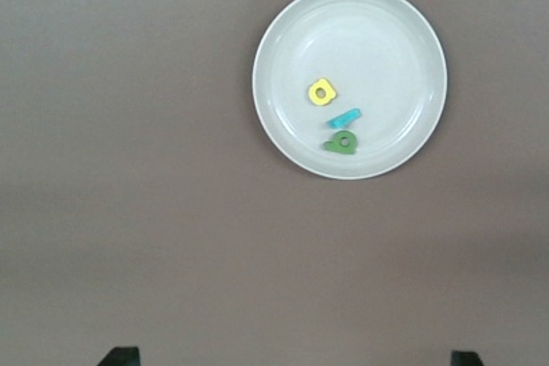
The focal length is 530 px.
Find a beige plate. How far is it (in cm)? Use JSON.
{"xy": [374, 48], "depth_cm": 54.8}
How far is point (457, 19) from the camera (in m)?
0.547
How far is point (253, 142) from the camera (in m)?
0.575
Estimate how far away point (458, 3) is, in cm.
54.3
